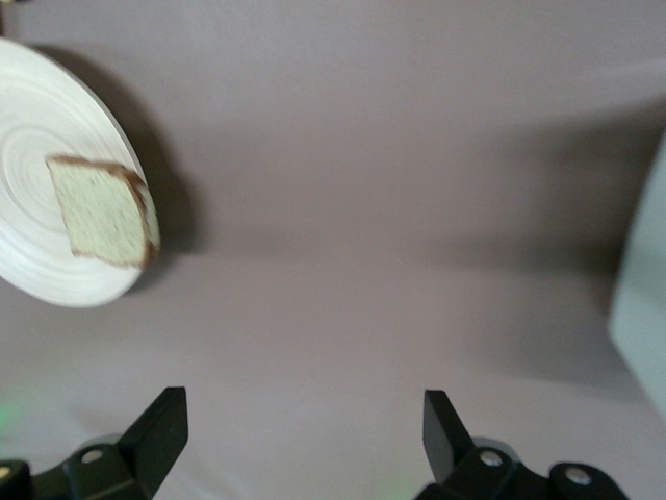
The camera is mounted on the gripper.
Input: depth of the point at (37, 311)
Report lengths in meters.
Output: Maybe 0.577 m.
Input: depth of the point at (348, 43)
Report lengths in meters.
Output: Maybe 0.343 m.
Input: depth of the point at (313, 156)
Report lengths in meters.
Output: Maybe 0.391 m.
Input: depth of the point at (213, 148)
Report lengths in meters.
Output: Maybe 0.411 m.
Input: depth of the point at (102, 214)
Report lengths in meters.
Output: Maybe 0.417 m.
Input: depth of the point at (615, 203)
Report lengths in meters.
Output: Maybe 0.348 m.
